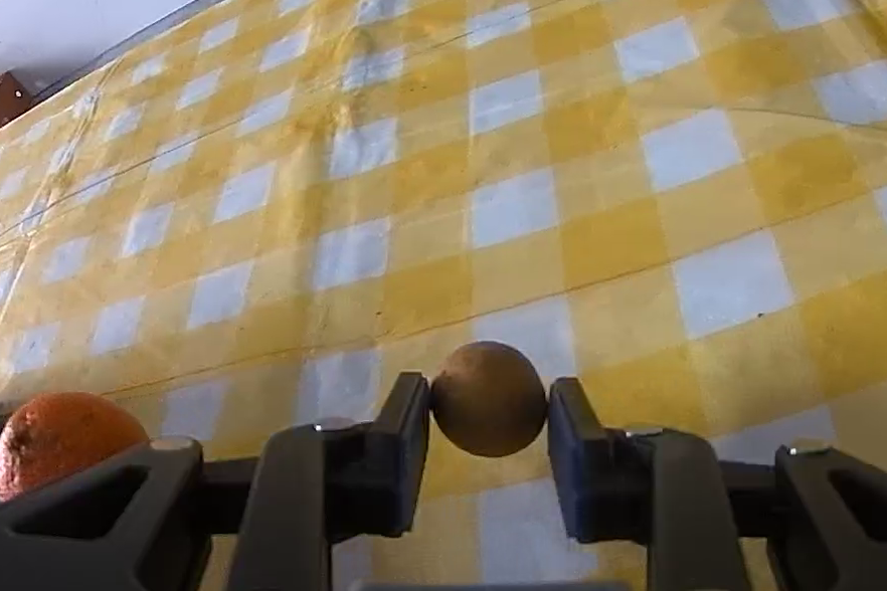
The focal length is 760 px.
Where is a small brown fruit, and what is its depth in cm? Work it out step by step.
Pixel: (488, 397)
Edges: (489, 341), (489, 457)
Apparent size = 457 - 341 = 116 px
Real size ≈ 2.1 cm
Distance from the camera = focal length * real size / apparent size = 760 * 2.1 / 116 = 13.8 cm
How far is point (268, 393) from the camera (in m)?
0.243
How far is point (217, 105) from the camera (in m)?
0.393
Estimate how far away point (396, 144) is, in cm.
30.3
